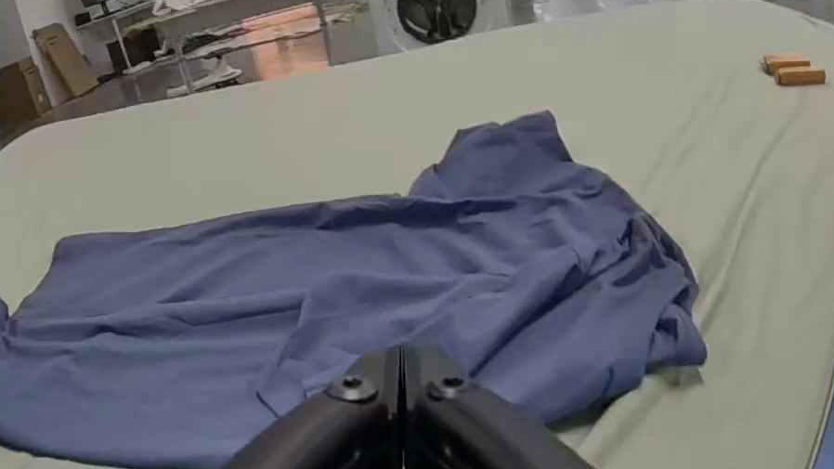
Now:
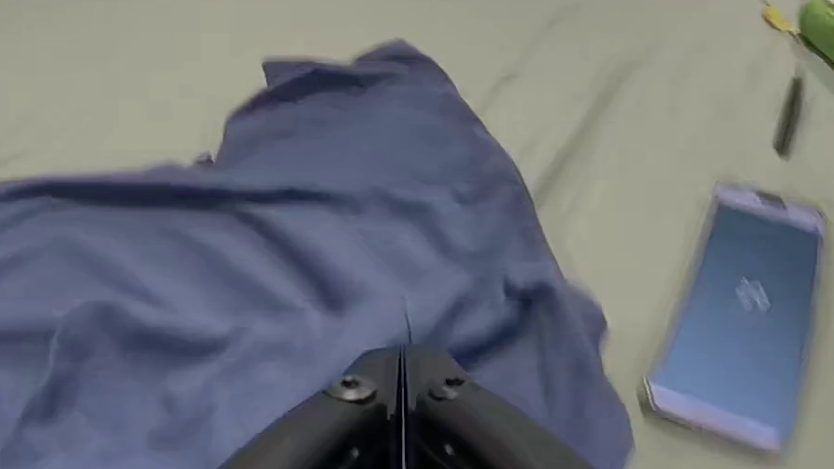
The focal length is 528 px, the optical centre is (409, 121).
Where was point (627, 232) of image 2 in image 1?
[779, 351]
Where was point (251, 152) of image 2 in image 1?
[426, 292]
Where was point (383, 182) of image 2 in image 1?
[564, 321]
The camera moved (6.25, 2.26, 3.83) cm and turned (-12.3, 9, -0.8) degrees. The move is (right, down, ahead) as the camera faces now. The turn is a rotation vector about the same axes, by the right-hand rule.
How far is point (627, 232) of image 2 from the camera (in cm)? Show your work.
Same point in image 1: (779, 351)
Lens distortion: too large to triangulate
Depth ≈ 27.7 cm
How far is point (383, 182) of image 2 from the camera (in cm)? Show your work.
Same point in image 1: (564, 321)
Lens distortion: too large to triangulate
Depth ≈ 31.4 cm
